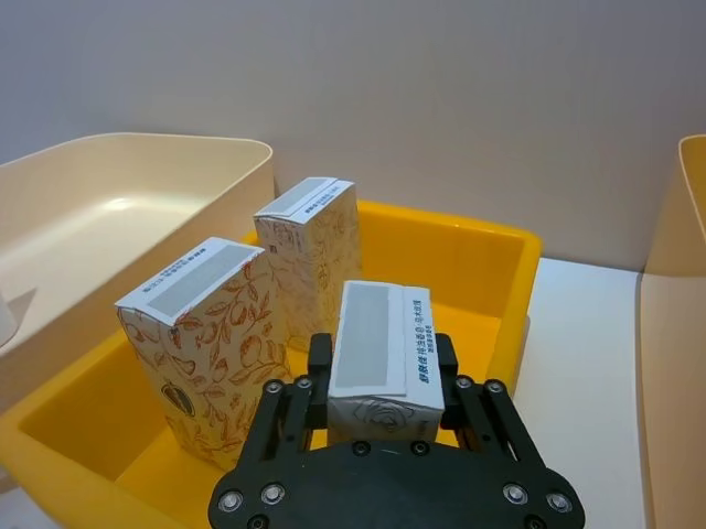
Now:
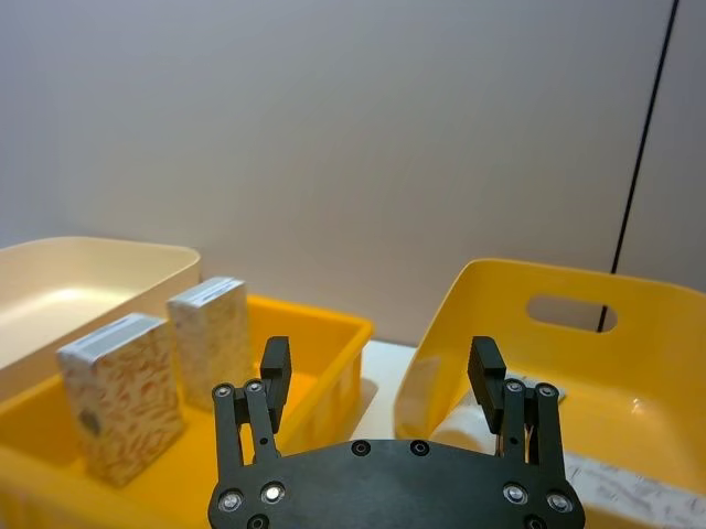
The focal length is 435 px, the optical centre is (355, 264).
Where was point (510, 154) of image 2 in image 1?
out of view
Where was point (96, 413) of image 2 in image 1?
[186, 390]
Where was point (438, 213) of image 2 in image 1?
[629, 64]
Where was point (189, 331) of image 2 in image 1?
[289, 257]
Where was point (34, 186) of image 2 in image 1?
[61, 72]
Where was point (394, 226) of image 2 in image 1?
[552, 90]
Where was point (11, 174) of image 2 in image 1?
[31, 57]
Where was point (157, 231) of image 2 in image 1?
[215, 120]
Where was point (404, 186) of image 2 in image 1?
[577, 24]
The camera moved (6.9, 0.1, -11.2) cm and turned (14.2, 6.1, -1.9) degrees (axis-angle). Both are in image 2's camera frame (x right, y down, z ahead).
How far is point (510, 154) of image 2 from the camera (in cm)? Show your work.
In image 1: out of view, so can't triangulate
Depth ≈ 40.4 cm
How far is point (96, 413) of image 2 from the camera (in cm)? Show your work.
In image 1: (186, 390)
Lens distortion: small
With the camera's turn undone = (186, 390) rotated by (-14.2, -6.1, 1.9) degrees = (100, 522)
Parallax in y = 522 − 413 = 109 px
Pixels from centre = 522 − 264 = 258 px
Depth = (focal length × move down − pixels from centre × move ahead) / parallax = (435 × 0.1 − 258 × (-11.2)) / 109 = (43.5 − (-2889.6)) / 109 = 2933.1 / 109 = 26.9 cm
